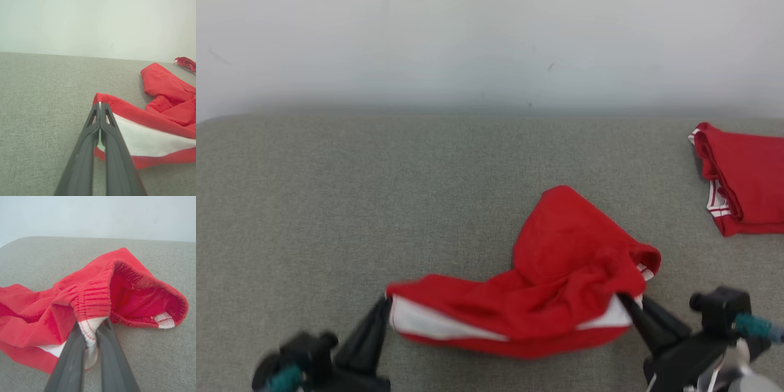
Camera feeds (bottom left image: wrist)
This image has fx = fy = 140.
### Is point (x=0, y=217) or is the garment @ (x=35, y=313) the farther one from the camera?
point (x=0, y=217)

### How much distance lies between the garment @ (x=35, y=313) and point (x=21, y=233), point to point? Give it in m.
about 0.845 metres

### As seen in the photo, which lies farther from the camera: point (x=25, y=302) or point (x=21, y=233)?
point (x=21, y=233)

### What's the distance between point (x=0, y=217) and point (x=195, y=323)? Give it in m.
about 1.086 metres

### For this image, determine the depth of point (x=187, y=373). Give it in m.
about 0.138 metres

